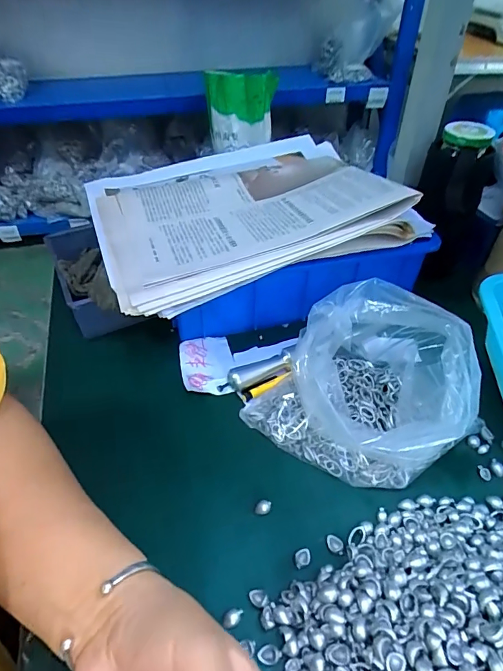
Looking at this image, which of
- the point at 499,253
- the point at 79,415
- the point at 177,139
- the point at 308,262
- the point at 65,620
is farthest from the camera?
the point at 177,139

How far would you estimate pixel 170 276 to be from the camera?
36.1cm

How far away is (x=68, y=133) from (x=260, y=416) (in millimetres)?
1970

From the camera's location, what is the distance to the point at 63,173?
6.554ft

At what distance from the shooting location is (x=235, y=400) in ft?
1.305

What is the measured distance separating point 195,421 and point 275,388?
7.6cm

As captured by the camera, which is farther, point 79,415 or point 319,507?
point 79,415

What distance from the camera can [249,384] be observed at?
39.5cm

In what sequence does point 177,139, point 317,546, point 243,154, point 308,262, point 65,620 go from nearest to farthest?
point 65,620, point 317,546, point 308,262, point 243,154, point 177,139

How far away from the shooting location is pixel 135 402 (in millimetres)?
384

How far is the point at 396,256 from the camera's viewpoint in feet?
1.406

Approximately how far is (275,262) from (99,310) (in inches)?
7.02

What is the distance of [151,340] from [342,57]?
1402 millimetres

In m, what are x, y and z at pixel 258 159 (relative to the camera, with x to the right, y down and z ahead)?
(0.009, -0.219, 0.536)

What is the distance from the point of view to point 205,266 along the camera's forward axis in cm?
37.1

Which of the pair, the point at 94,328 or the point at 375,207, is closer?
the point at 375,207

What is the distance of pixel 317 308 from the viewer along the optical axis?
363mm

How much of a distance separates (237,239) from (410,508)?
10.49 inches

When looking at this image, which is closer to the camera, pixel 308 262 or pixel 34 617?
pixel 34 617

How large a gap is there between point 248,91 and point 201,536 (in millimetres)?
1305

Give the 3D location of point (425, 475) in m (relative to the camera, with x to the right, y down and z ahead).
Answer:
(0.138, 0.111, 0.343)

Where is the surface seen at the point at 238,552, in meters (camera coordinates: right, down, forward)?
(-0.009, 0.151, 0.300)

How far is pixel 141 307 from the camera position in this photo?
0.347 m
